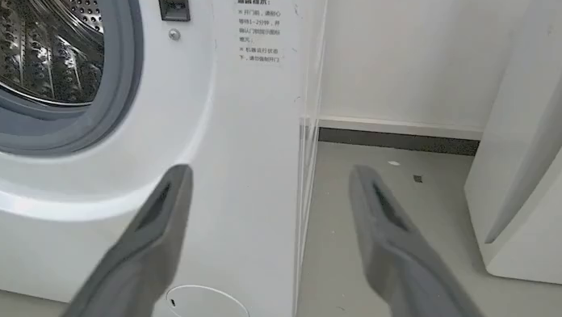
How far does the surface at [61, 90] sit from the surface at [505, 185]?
~0.723 meters
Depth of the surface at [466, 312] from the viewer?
0.073 meters or so.
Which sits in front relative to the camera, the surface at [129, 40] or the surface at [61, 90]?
The nearer one is the surface at [129, 40].
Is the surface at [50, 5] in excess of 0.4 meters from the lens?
yes
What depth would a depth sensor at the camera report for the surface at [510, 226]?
Close to 0.600 meters.
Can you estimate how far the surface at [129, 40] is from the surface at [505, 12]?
It's about 0.692 meters.
